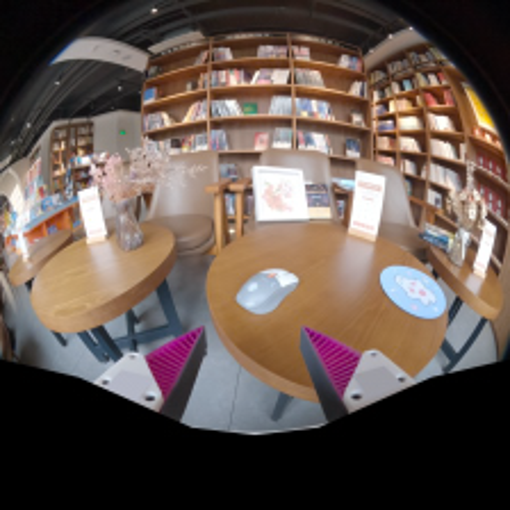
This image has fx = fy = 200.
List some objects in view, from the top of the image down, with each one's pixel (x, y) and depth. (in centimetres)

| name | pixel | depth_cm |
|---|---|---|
| book | [249, 108] | 172.2 |
| book | [260, 137] | 192.5 |
| book | [351, 144] | 175.0 |
| beige chair | [315, 167] | 109.8 |
| white table sign | [369, 187] | 53.1 |
| white framed picture | [281, 194] | 99.9 |
| book | [317, 194] | 106.6 |
| white table sign | [89, 199] | 51.0 |
| beige chair | [194, 210] | 117.6 |
| beige chair | [397, 224] | 106.2 |
| glass vase | [128, 233] | 49.3 |
| gray computer mouse | [265, 290] | 31.9 |
| round blue mouse pad | [415, 292] | 33.1 |

